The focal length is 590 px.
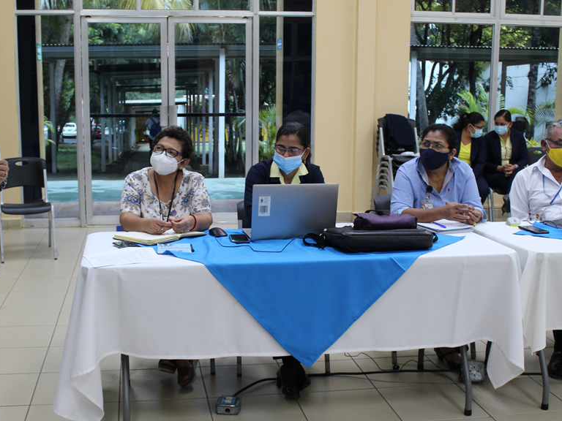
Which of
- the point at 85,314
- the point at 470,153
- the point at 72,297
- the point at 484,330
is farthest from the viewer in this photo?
the point at 470,153

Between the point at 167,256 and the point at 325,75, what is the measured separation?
492 cm

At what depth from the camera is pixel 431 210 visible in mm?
3171

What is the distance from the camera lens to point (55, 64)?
255 inches

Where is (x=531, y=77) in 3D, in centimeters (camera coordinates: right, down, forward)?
(314, -167, 755)

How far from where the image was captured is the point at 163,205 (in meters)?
3.04

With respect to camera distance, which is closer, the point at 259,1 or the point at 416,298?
the point at 416,298

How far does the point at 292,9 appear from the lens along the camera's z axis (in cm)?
678

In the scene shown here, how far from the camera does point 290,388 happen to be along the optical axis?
2.61 m

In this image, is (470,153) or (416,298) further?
(470,153)

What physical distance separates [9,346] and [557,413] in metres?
2.71

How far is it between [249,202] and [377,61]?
4.25 meters

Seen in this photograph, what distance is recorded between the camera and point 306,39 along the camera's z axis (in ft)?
22.4

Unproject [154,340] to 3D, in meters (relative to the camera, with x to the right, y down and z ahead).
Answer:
(-0.47, 0.49, 2.20)

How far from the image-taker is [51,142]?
6573 mm

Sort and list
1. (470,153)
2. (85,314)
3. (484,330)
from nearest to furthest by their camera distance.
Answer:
(85,314) < (484,330) < (470,153)

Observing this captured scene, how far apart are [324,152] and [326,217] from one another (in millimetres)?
4313

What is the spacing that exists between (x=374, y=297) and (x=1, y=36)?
18.3ft

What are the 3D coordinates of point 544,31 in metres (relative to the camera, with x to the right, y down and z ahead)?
(3.26, -2.22, 7.46)

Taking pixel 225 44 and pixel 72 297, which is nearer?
pixel 72 297

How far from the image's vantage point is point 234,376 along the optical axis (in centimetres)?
285

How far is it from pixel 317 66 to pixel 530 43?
2794 mm

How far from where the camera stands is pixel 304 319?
7.50ft
